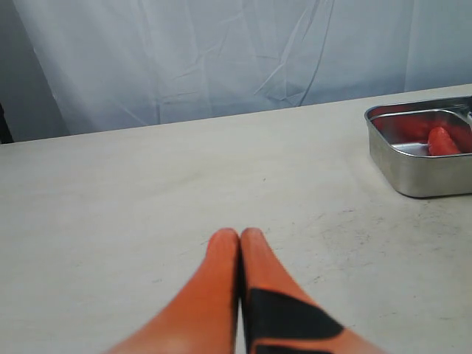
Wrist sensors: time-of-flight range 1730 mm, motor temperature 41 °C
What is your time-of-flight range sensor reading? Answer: My time-of-flight range sensor reads 1730 mm.
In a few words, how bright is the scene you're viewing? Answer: Fairly bright and evenly lit.
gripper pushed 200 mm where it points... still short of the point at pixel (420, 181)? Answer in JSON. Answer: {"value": true}
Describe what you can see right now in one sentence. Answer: My orange and black gripper is over a mostly bare, pale tabletop, with a metal container holding something red at the right and a pale sheet hanging behind.
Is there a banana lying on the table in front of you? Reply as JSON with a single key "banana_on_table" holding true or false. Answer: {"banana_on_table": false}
